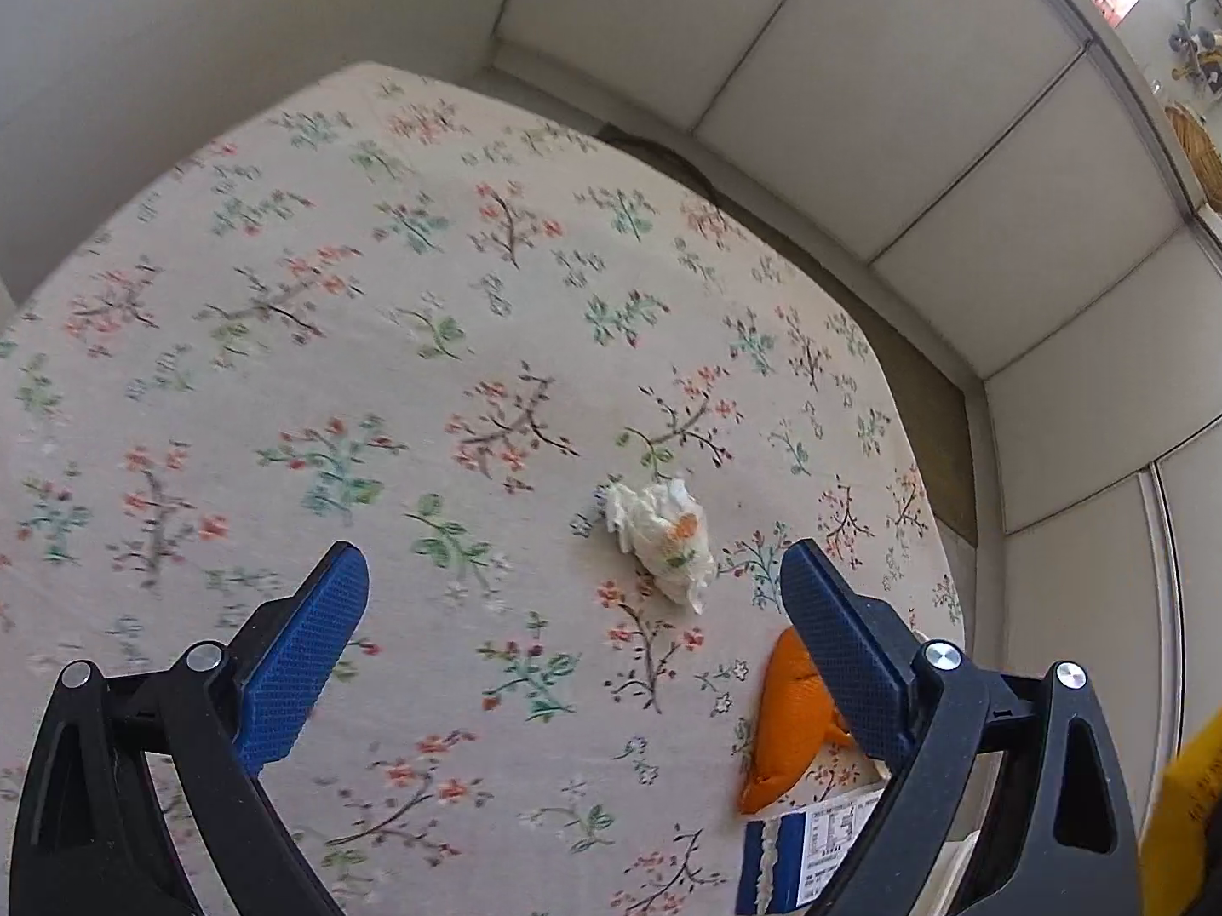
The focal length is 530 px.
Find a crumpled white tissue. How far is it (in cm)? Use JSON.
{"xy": [663, 535], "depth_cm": 20.4}
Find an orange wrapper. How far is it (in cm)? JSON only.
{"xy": [787, 718], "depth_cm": 18.6}
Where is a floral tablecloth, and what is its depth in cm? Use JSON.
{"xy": [323, 360], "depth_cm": 20.1}
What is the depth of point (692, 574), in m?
0.20
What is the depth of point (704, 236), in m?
0.33
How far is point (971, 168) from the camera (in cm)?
60.8
